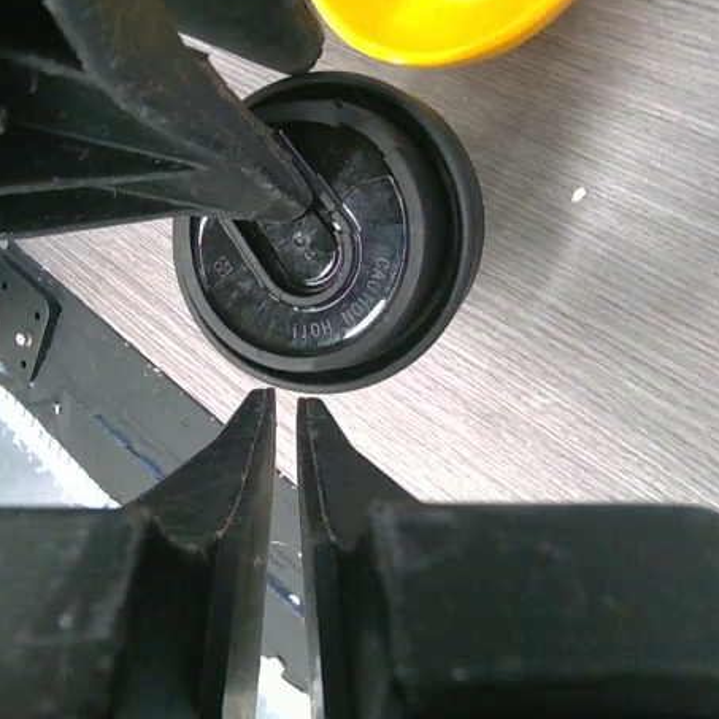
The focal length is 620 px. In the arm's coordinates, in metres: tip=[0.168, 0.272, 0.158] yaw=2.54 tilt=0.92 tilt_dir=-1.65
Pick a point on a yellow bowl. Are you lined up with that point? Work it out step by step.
Yellow bowl: pixel (413, 11)
Going straight down, the gripper lands at: (348, 390)
Error right in the image ≈ -0.015 m, after correcting for the viewing angle (in raw pixels, the point is right of the landing spot)
Error up in the image ≈ 0.129 m
Image right, in the arm's axes = (cos(yaw), sin(yaw)) = (cos(2.54), sin(2.54)) = (-0.824, 0.566)
Image up, in the arm's axes = (-sin(yaw), cos(yaw)) = (-0.566, -0.824)
Move = error right · image right + error up · image up = -0.015 · (-0.824, 0.566) + 0.129 · (-0.566, -0.824) = (-0.061, -0.115) m
New position = tip + move = (0.168, 0.272) + (-0.061, -0.115) = (0.107, 0.157) m
Distance to move = √((-0.061)² + (-0.115)²) = 0.130 m
Lined up (within 0.02 m)? 0.130 ≥ 0.02, so no
